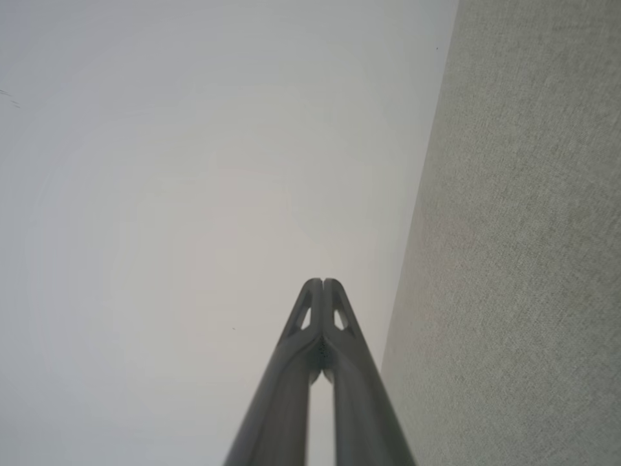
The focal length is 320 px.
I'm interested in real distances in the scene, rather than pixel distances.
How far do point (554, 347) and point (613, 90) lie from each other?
125 millimetres

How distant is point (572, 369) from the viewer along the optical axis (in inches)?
5.86

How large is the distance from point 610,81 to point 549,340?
0.127 meters

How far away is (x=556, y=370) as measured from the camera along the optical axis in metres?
0.159

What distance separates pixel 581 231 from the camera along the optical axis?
141 mm

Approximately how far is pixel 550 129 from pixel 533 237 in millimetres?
59

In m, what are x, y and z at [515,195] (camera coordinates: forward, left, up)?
(0.188, -0.124, 0.023)

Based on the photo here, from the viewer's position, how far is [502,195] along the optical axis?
0.660 feet

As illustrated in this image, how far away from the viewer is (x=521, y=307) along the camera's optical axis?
0.184 meters

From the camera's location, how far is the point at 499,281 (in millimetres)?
207

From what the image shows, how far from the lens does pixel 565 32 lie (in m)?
0.147

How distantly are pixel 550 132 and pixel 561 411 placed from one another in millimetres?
145

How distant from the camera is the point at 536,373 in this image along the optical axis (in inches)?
6.84

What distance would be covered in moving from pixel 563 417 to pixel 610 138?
13.8cm

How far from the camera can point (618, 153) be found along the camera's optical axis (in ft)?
0.400

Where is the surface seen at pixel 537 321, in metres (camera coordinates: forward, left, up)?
(0.172, -0.127, -0.050)

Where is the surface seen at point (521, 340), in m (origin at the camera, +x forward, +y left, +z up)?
(0.185, -0.127, -0.065)

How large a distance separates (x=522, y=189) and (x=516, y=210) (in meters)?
0.014
